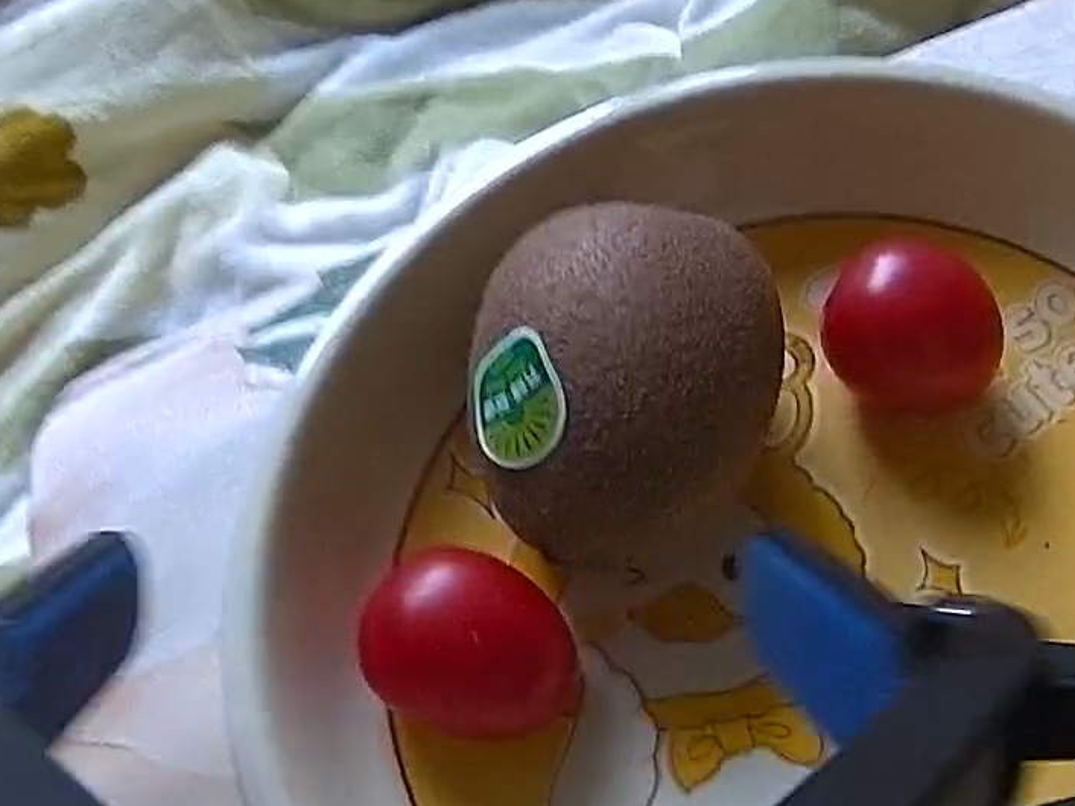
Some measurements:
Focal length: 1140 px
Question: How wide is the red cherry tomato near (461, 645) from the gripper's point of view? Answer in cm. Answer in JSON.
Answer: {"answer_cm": 3.5}

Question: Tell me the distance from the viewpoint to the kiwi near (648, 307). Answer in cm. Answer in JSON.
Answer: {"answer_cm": 16.9}

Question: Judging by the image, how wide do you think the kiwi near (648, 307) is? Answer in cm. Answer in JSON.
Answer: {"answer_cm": 4.9}

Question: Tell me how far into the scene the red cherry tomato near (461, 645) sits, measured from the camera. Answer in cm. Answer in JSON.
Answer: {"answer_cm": 16.0}

